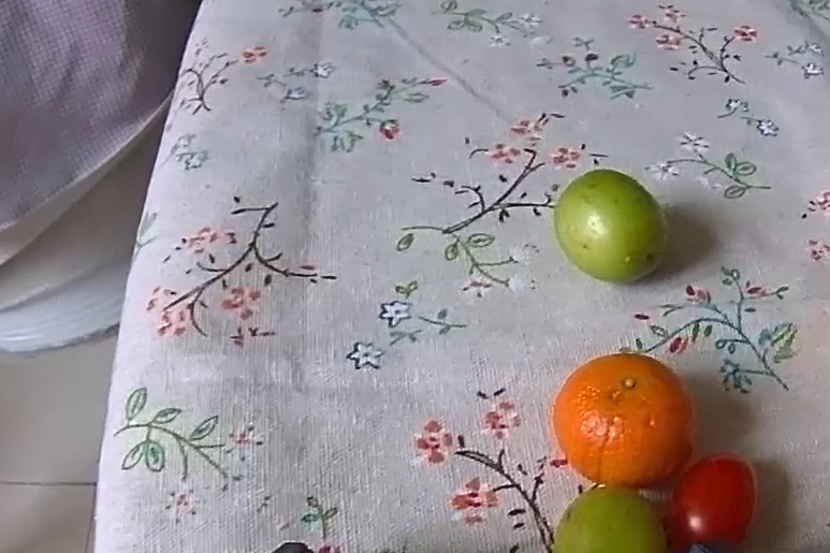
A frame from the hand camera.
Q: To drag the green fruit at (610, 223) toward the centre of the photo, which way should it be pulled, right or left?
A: Left.
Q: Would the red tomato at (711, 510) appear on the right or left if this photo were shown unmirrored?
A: Right.
